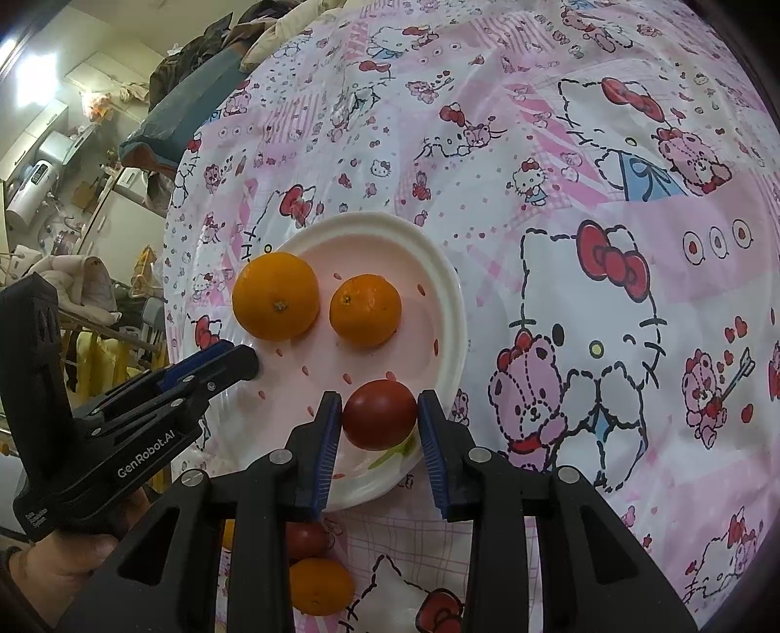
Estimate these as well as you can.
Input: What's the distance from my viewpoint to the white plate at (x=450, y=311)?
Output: about 14.6 cm
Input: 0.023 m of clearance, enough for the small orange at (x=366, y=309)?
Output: no
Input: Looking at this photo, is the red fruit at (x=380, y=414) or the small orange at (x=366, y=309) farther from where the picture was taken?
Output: the small orange
